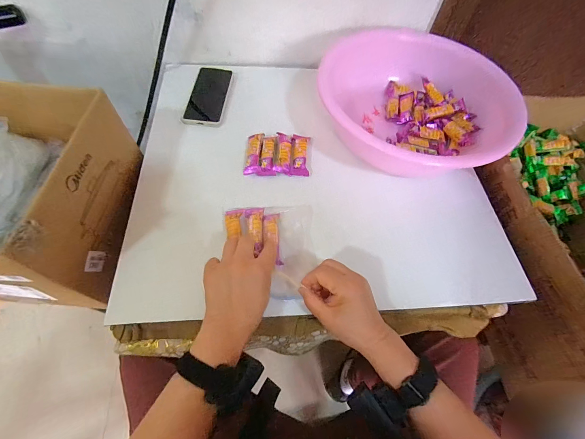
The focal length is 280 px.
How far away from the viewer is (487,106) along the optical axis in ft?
1.709

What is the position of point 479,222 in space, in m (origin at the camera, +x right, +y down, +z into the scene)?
(0.301, 0.004, 0.453)

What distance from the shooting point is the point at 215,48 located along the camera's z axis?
597mm

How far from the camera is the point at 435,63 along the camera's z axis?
1.937ft

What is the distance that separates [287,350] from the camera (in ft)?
1.383

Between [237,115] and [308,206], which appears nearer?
[308,206]

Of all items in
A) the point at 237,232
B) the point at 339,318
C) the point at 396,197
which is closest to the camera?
the point at 339,318

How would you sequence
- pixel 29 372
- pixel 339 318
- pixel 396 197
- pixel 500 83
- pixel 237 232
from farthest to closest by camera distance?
pixel 29 372, pixel 500 83, pixel 396 197, pixel 237 232, pixel 339 318

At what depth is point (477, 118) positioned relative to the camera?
53.7 cm

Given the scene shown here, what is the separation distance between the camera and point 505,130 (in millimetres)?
460

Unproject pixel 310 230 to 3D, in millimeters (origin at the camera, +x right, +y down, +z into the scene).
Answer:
(29, 18, 445)

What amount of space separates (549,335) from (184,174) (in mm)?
628

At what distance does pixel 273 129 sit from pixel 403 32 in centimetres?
35.5

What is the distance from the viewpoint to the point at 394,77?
610 mm

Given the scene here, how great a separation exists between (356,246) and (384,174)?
0.140 m

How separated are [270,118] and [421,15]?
1.236 ft

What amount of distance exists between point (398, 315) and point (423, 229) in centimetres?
13.9

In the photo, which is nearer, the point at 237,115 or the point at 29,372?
the point at 237,115

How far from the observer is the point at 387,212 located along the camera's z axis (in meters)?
0.456

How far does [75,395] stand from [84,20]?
0.938 meters

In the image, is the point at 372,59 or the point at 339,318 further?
the point at 372,59

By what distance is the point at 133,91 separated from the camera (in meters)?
0.653

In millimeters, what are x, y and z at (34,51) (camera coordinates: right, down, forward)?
(-523, -340, 570)
